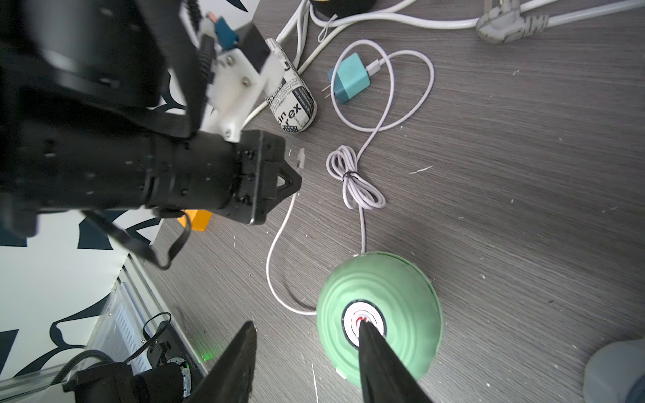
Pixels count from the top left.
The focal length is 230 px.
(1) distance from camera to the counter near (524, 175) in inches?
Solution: ~8.2 inches.
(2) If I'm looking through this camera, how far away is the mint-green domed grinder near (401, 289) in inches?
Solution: ~5.6 inches.
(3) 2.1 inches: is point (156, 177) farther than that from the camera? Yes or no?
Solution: Yes.
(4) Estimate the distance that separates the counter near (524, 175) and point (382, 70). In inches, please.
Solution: ~7.8 inches.
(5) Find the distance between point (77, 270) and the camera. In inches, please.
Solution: ~18.1 inches.
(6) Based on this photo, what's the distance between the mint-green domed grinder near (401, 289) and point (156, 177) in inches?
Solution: ~6.3 inches.
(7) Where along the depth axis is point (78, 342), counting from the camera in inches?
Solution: ~20.4 inches.
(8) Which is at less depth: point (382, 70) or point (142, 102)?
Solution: Point (142, 102).
